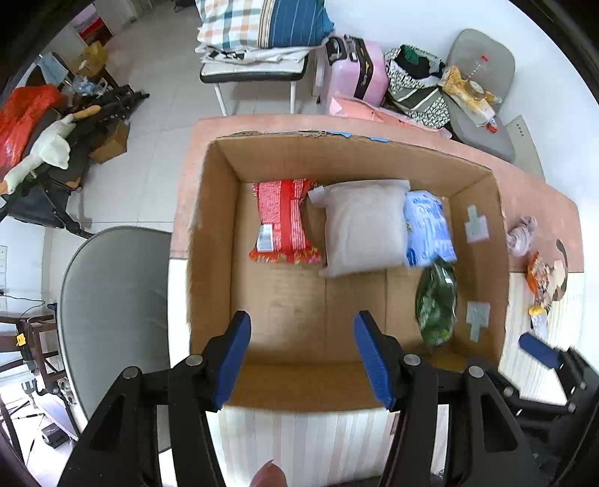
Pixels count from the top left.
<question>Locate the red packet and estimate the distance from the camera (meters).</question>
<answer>(x=283, y=221), 0.251m</answer>
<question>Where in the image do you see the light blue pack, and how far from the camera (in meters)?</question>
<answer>(x=427, y=230), 0.251m</answer>
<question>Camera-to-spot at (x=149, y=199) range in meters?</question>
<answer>1.025m.</answer>
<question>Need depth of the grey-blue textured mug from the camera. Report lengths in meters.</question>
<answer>I can't see the grey-blue textured mug here.</answer>
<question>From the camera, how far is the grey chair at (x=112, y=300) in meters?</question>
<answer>0.225m.</answer>
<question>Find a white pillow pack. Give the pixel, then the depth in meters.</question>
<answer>(x=365, y=232), 0.240m</answer>
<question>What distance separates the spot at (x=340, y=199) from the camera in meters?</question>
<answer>0.249m.</answer>
